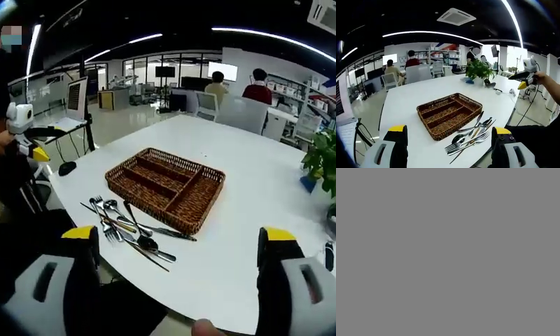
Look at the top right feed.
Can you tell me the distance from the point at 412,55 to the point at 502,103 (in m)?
2.41

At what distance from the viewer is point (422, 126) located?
1.140 feet

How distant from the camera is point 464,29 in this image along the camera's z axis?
10.013 ft

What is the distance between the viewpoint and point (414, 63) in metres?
2.04

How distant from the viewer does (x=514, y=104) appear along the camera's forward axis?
0.47m

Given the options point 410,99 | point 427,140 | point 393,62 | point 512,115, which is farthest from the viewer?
point 393,62

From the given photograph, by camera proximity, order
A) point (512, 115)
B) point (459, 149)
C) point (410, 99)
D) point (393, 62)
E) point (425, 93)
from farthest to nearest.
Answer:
point (393, 62) → point (512, 115) → point (425, 93) → point (410, 99) → point (459, 149)

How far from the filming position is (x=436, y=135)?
25.6 centimetres

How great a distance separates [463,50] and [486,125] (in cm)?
635.8

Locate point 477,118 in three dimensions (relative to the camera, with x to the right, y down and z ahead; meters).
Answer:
(0.170, 0.202, 0.389)

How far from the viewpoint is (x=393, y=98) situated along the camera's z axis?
2.069 ft

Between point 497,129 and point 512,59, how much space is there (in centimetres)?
538.1

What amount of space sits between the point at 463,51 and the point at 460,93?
19.521 feet

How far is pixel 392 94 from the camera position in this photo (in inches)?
28.81

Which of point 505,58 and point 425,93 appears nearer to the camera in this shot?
point 425,93

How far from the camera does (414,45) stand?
14.449 feet

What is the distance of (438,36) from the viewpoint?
14.415 ft

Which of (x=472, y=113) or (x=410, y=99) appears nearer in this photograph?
(x=472, y=113)

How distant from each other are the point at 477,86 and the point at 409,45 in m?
5.17

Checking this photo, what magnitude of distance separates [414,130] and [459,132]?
22.7 cm

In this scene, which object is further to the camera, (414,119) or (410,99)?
(410,99)

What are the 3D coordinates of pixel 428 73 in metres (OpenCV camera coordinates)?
(-0.348, -0.178, 1.315)

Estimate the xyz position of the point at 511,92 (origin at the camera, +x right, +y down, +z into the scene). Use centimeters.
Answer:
(74.0, 8.0, 67.4)
